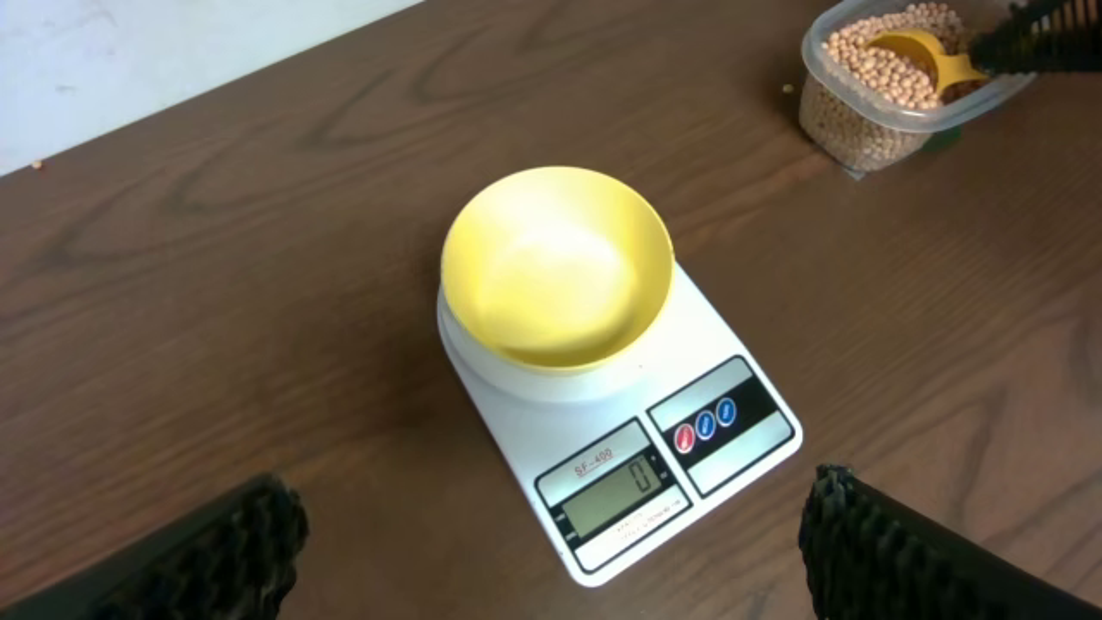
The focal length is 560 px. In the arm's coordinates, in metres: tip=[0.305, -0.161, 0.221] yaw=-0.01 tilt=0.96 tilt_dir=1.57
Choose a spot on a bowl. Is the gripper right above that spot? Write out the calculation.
Bowl: at (555, 267)
Going straight down, the gripper lands at: (553, 581)
Gap right in the image ≈ -0.001 m
Gap up in the image ≈ 0.165 m
Image right, in the arm's axes = (cos(yaw), sin(yaw)) = (cos(-0.01), sin(-0.01)) = (1.000, -0.010)
Image up, in the arm's axes = (-sin(yaw), cos(yaw)) = (0.010, 1.000)
Move = gap right × image right + gap up × image up = -0.001 × (1.000, -0.010) + 0.165 × (0.010, 1.000) = (0.001, 0.165) m
Goal = tip + move = (0.305, -0.161) + (0.001, 0.165) = (0.306, 0.004) m
Length of the move = √(0.001² + 0.165²) = 0.165 m
Lined up (within 0.02 m)? 0.165 ≥ 0.02, so no
